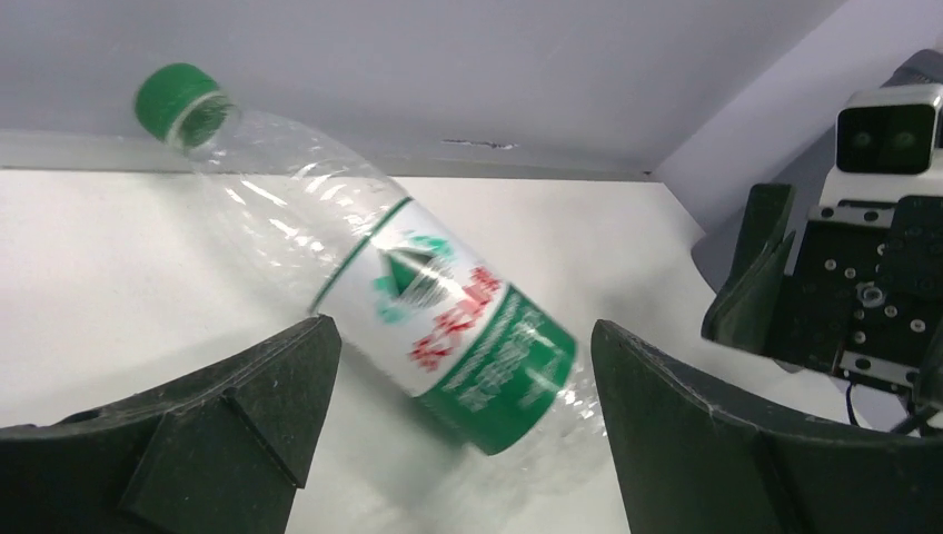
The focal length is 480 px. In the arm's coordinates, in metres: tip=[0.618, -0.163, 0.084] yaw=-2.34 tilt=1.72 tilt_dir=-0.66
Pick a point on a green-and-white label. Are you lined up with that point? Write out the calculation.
Green-and-white label: at (443, 325)
Spot straight below the gripper: (358, 429)
Gap right in the image ≈ 0.006 m
Gap up in the image ≈ 0.021 m
Image right, in the arm's axes = (cos(yaw), sin(yaw)) = (cos(-2.34), sin(-2.34)) = (-0.696, -0.718)
Image up, in the arm's axes = (-sin(yaw), cos(yaw)) = (0.718, -0.696)
Move = gap right * image right + gap up * image up = 0.006 * (-0.696, -0.718) + 0.021 * (0.718, -0.696) = (0.011, -0.019) m
Target = tip + move = (0.618, -0.163) + (0.011, -0.019) = (0.629, -0.182) m
Length of the move = sqrt(0.011^2 + (-0.019)^2) = 0.022 m
Lined up (within 0.02 m)? 0.022 >= 0.02, so no
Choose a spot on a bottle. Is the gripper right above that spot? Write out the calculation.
Bottle: at (358, 256)
Spot straight below the gripper: (358, 429)
Gap right in the image ≈ -0.030 m
Gap up in the image ≈ 0.039 m
Image right, in the arm's axes = (cos(yaw), sin(yaw)) = (cos(-2.34), sin(-2.34)) = (-0.696, -0.718)
Image up, in the arm's axes = (-sin(yaw), cos(yaw)) = (0.718, -0.696)
Move = gap right * image right + gap up * image up = -0.030 * (-0.696, -0.718) + 0.039 * (0.718, -0.696) = (0.049, -0.006) m
Target = tip + move = (0.618, -0.163) + (0.049, -0.006) = (0.667, -0.169) m
Length of the move = sqrt(0.049^2 + (-0.006)^2) = 0.049 m
Lined up (within 0.02 m)? 0.049 >= 0.02, so no
